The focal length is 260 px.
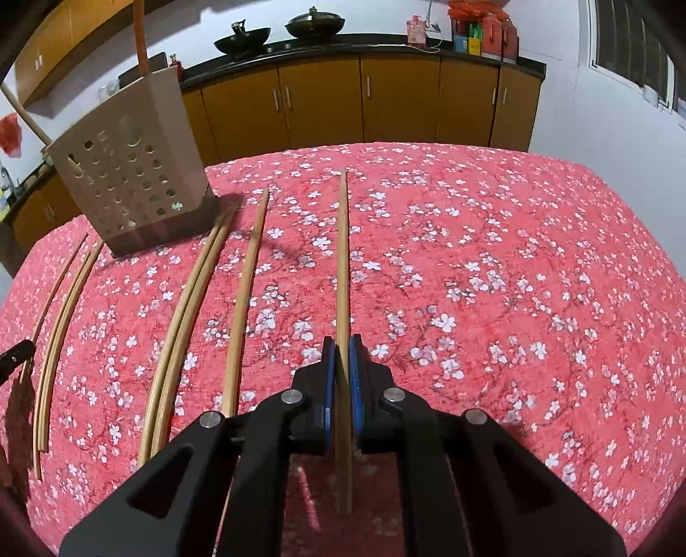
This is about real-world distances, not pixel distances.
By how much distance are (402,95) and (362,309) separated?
4.423ft

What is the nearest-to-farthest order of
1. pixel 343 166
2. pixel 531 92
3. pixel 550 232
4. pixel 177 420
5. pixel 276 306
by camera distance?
pixel 177 420 < pixel 276 306 < pixel 550 232 < pixel 343 166 < pixel 531 92

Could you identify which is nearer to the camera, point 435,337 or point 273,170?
point 435,337

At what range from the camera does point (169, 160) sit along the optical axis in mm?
151

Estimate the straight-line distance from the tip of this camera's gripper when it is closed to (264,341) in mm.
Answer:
44

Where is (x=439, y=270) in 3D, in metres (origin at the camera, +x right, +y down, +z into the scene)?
(0.062, -0.005, 0.162)

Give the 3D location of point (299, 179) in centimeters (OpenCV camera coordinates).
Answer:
(-4.3, -9.9, 25.0)

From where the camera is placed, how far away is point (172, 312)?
15.2 cm

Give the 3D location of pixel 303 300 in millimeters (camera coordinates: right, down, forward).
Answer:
(-23, 13, 153)

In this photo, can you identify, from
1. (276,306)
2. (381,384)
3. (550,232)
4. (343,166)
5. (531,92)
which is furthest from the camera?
(531,92)

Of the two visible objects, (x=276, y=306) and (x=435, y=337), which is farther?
(x=276, y=306)

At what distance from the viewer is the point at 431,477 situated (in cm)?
4.4

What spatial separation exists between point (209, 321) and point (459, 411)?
0.148m

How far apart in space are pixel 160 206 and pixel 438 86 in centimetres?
141.7

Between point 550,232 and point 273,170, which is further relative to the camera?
point 273,170

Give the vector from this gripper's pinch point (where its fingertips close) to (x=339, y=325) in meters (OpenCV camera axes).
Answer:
(-0.003, -0.012, 0.008)

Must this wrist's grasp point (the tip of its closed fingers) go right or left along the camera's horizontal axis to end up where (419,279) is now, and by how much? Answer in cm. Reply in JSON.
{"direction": "right", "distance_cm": 4.6}

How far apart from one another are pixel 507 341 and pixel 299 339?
11.5 centimetres

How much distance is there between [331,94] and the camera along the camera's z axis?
3.418 feet

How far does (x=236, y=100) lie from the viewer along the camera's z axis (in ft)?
3.197

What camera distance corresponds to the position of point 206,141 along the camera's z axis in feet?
3.596

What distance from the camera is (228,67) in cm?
85.5

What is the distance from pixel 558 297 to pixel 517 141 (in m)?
1.773

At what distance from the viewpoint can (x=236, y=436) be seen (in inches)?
2.41

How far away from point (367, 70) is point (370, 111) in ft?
0.749

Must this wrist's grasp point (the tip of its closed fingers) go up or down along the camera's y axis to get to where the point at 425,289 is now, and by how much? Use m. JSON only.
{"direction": "up", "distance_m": 0.030}

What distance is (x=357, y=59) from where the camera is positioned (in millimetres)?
912
